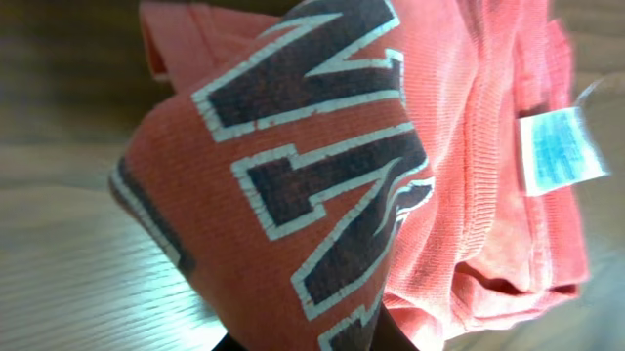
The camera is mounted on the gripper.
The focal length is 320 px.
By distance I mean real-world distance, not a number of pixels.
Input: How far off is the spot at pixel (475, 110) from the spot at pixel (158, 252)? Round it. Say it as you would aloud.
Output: Seventeen centimetres.
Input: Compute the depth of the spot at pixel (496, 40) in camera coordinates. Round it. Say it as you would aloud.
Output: Seventeen centimetres.
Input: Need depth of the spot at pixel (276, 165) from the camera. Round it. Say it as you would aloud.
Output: Six centimetres.
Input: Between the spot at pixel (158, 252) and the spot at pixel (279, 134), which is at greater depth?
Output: The spot at pixel (158, 252).
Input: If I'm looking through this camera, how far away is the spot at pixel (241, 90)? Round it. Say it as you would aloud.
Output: Six centimetres.
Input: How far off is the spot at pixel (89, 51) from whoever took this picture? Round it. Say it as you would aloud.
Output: Eleven centimetres.
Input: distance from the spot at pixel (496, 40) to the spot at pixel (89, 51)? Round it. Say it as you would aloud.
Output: Nineteen centimetres.
